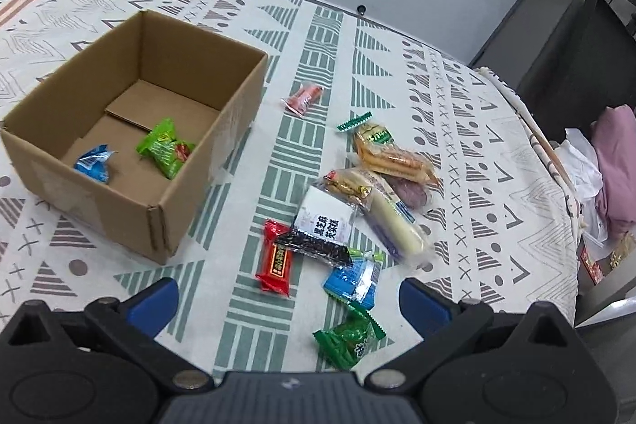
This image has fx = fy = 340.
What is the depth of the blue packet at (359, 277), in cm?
30.3
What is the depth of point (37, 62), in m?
0.34
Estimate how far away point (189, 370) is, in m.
0.06
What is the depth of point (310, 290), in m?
0.29
